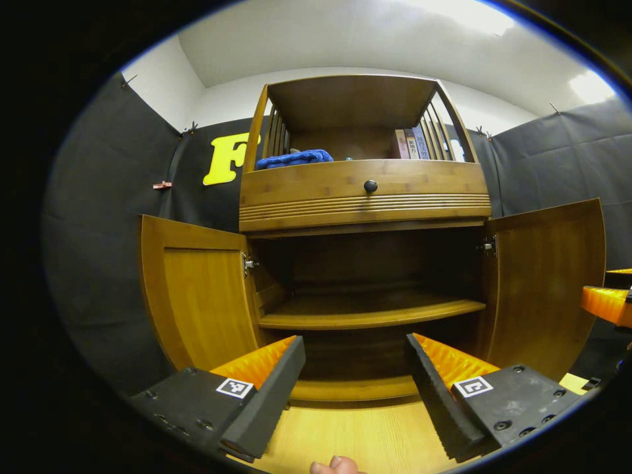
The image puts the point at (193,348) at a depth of 199 millimetres.
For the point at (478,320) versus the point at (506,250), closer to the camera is the point at (506,250).
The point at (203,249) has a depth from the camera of 281 millimetres.
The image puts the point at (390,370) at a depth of 511 millimetres.
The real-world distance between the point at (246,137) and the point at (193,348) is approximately 1068 millimetres.
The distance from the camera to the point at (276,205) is 430 millimetres.
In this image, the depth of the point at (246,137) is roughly 946 millimetres.
